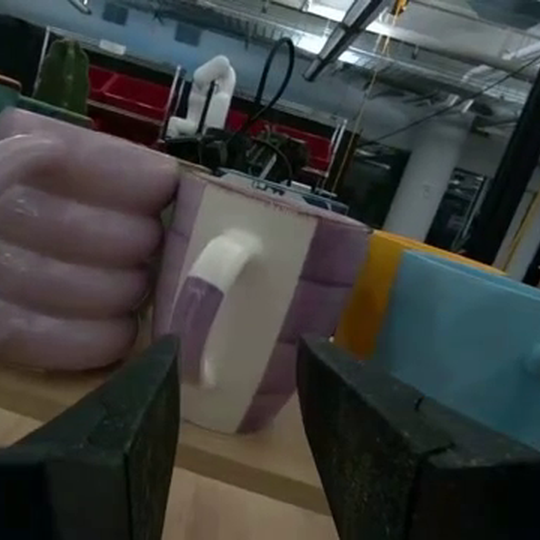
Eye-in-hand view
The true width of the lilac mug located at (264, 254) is 0.07 m.
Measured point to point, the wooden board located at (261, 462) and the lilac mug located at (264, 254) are 0.09 m apart.
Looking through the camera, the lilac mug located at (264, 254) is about 0.18 m away.
